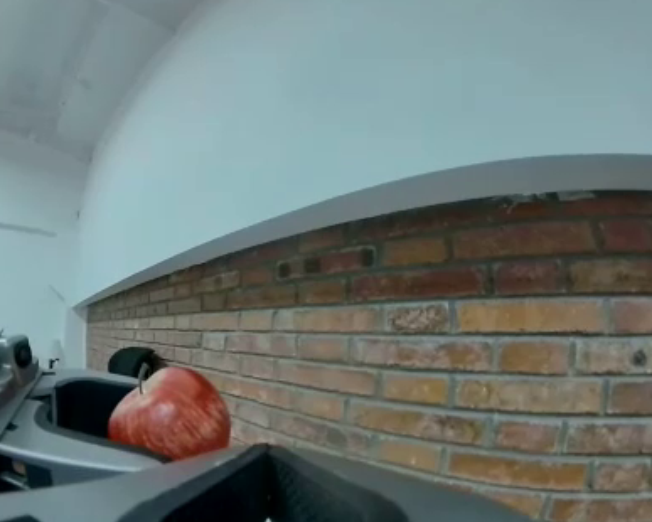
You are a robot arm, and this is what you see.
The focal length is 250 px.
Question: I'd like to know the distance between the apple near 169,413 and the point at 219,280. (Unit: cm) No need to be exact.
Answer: I'd say 61 cm.

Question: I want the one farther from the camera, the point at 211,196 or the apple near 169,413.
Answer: That would be the point at 211,196.

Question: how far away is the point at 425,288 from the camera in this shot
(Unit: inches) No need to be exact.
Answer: I'd estimate 16 in.

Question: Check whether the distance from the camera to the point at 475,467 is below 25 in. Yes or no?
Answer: Yes

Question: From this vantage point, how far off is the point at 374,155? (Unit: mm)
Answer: Its depth is about 349 mm.

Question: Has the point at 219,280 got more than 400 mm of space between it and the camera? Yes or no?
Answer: Yes

